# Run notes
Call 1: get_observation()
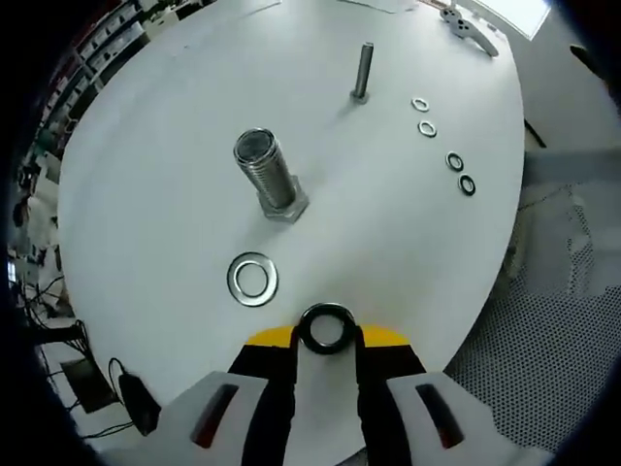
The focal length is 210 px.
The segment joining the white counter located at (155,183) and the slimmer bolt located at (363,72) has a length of 20.6 centimeters.
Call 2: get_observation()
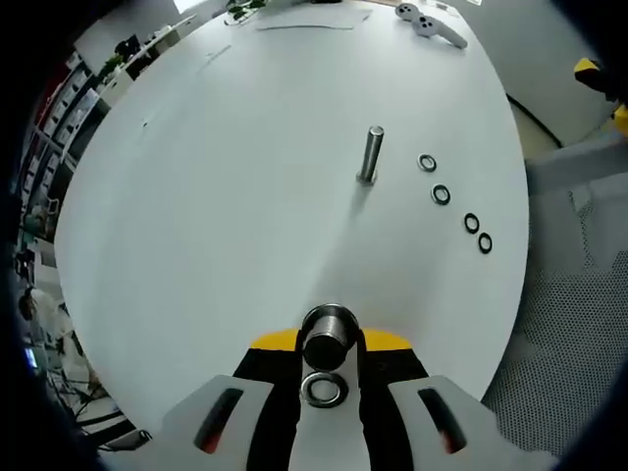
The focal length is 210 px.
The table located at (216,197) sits 17.1 centimeters from the camera.
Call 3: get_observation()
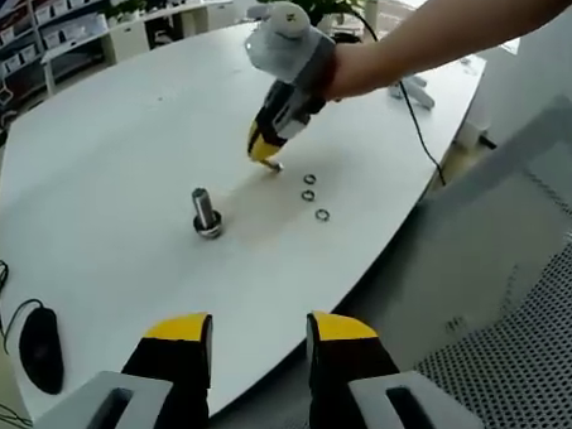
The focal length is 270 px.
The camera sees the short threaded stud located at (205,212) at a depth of 29.2 centimeters.
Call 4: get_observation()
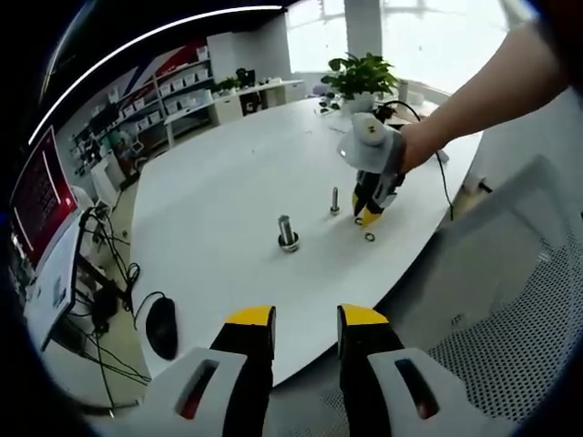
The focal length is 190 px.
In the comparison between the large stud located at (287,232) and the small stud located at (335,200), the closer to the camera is the large stud.
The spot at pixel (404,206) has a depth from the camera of 38.5 centimeters.
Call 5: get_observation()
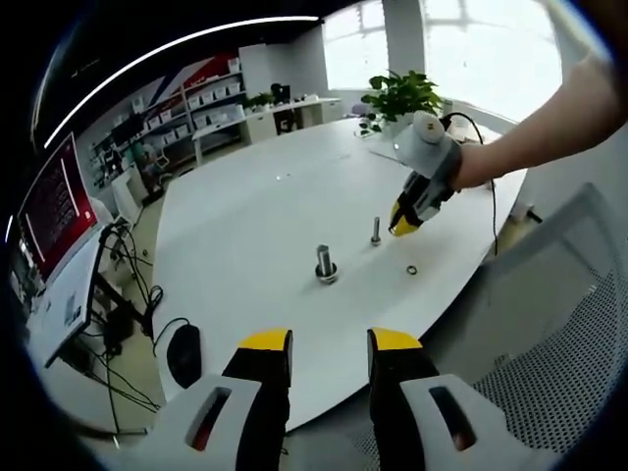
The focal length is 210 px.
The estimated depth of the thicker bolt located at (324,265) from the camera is 31.3 centimeters.
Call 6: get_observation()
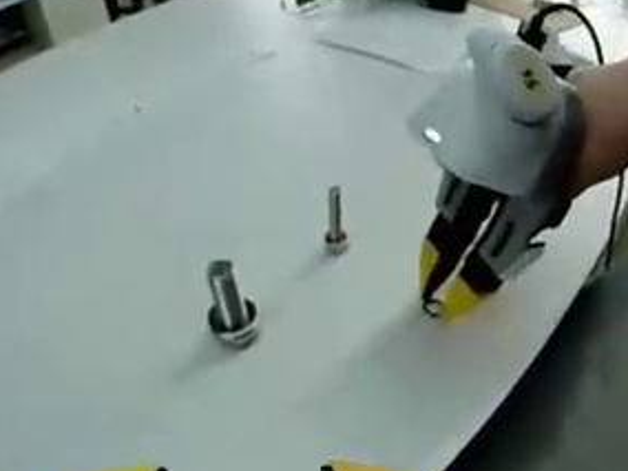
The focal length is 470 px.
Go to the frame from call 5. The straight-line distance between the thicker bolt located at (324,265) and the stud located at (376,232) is 12.4 centimeters.
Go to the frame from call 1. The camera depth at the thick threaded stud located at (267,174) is 8.1 centimeters.
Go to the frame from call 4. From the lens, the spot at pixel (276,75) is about 390.2 centimeters away.
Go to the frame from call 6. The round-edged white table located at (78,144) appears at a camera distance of 56.9 centimeters.
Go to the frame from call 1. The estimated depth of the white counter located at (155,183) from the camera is 14.1 centimeters.
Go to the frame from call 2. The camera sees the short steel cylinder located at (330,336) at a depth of 8.0 centimeters.
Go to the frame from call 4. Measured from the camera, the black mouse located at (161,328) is 21.3 centimeters away.
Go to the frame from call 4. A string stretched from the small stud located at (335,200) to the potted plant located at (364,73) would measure 85.6 centimeters.
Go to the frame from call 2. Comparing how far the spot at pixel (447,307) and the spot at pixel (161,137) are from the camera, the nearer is the spot at pixel (447,307).
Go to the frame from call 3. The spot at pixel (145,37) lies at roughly 224.6 centimeters from the camera.
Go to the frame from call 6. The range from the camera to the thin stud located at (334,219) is 37.8 centimeters.
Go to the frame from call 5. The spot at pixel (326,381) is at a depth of 22.1 centimeters.
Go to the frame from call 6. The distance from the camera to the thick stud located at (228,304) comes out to 30.3 centimeters.
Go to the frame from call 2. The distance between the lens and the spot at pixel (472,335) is 13.1 centimeters.
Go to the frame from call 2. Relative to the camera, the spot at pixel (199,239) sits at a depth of 16.3 centimeters.
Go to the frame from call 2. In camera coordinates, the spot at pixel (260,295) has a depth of 15.0 centimeters.
